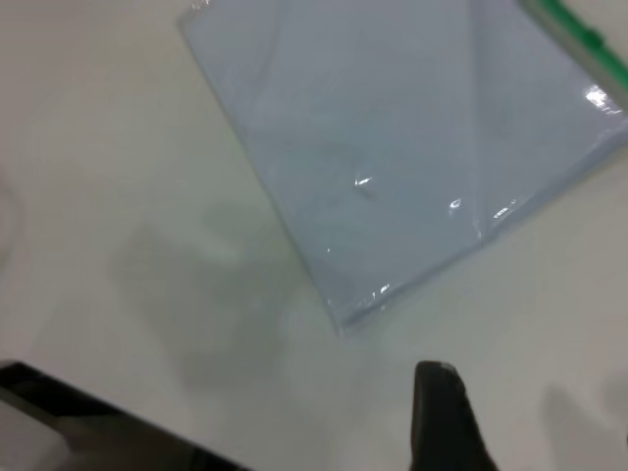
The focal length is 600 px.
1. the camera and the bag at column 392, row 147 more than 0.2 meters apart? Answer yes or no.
Yes
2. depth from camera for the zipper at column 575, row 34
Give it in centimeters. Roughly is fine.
Close to 39 centimeters.
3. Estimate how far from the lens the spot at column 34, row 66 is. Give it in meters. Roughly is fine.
0.58 meters or so.
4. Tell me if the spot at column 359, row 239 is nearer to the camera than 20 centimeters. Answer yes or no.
No
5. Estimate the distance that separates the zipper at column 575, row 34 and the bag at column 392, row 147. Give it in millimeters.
It's about 135 millimeters.
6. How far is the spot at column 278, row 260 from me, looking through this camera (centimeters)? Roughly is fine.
About 43 centimeters from the camera.
